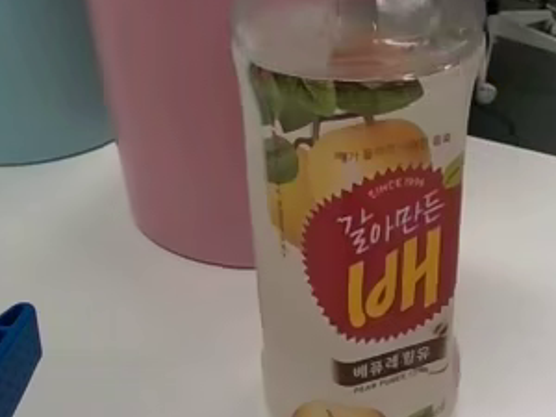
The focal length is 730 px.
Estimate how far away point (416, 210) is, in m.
0.19
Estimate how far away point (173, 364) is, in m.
0.28
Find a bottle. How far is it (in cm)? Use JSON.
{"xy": [356, 123], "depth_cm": 17.4}
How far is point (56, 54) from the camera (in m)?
0.40
